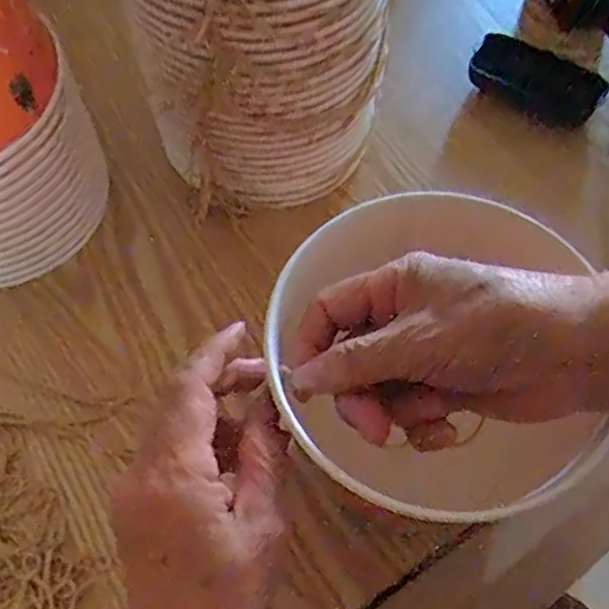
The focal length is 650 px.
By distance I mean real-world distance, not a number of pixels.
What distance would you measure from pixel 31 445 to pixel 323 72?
0.288 meters

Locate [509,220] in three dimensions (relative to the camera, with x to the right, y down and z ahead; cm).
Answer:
(10.3, -4.2, 32.3)

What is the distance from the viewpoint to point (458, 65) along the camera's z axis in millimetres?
566

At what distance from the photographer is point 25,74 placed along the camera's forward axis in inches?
15.05

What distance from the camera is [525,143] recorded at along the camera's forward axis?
53.2 centimetres

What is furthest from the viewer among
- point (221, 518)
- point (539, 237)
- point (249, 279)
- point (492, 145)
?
point (492, 145)

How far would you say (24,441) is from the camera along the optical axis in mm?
404

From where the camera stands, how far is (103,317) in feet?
1.480

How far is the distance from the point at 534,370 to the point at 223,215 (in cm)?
28.8

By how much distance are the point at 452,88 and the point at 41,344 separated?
15.23 inches

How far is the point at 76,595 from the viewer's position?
0.357 m

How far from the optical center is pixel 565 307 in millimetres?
240

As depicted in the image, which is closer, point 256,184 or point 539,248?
point 539,248

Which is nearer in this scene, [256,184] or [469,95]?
[256,184]

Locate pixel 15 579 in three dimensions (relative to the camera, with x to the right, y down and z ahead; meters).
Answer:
(-0.161, 0.154, 0.358)

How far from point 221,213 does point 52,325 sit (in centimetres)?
14.0

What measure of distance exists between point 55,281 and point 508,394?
1.088 ft

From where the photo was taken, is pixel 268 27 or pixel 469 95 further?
pixel 469 95

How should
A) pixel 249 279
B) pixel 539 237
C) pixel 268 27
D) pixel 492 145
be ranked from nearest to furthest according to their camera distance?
pixel 539 237 < pixel 268 27 < pixel 249 279 < pixel 492 145

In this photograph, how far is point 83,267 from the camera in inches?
18.42

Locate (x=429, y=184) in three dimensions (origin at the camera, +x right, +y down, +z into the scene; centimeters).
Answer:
(9.8, -9.3, 50.8)

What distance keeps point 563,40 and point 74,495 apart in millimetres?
551

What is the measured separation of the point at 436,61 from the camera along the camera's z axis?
1.883ft
